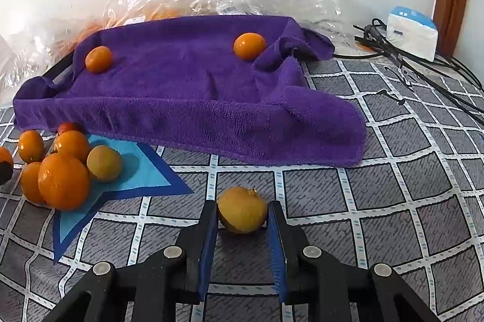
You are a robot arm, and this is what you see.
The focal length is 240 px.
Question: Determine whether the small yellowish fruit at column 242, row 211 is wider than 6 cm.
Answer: no

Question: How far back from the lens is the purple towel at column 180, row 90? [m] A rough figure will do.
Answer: approx. 0.21 m

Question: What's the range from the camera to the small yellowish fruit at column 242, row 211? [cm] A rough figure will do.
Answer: approx. 11 cm

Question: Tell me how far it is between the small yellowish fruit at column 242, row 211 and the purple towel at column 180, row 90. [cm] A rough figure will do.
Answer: approx. 14 cm

